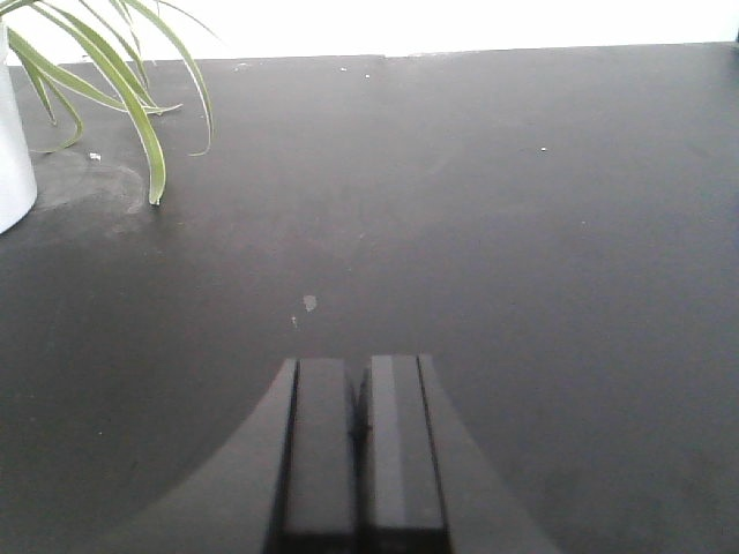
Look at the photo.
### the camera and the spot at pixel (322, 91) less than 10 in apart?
No.

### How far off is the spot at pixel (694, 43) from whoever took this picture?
29.2 in.

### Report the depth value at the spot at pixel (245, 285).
14.3 in.

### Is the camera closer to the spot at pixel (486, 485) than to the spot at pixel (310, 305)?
Yes.

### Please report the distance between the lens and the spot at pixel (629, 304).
13.1 in.

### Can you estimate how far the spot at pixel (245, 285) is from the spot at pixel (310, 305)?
1.9 in.

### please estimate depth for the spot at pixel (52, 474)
10.0 in.

